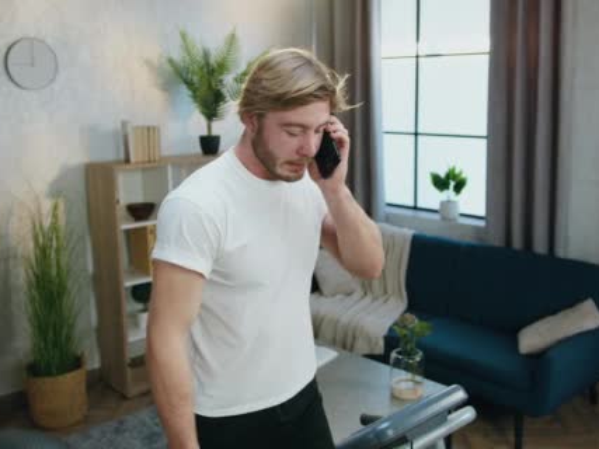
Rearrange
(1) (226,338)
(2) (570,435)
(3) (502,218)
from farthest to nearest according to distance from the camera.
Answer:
(3) (502,218)
(2) (570,435)
(1) (226,338)

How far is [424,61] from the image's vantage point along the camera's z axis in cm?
468

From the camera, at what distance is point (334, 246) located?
1.68m

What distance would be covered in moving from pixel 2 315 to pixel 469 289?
2.50m

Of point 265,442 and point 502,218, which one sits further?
point 502,218

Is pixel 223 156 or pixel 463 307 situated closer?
pixel 223 156

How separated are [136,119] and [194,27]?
69 centimetres

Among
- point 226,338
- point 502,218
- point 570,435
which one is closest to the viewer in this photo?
point 226,338

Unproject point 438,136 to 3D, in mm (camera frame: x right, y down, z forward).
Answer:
(873, -552, 4646)

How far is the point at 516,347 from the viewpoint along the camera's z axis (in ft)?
11.7

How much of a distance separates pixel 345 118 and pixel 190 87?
1194 mm

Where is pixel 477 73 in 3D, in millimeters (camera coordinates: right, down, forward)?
(1055, -893, 4379)

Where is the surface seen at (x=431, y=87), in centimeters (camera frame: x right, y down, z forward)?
(83, -86, 466)

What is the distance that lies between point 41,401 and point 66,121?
1.47m

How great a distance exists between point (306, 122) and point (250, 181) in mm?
169

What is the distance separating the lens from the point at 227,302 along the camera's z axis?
1419 millimetres

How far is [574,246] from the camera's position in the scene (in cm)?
395

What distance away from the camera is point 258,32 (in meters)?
4.82

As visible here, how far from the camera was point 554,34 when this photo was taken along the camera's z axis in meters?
3.75

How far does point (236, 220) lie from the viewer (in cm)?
141

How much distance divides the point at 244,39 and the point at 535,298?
242 centimetres

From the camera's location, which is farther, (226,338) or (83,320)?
(83,320)

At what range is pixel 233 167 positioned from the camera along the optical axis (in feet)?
4.80
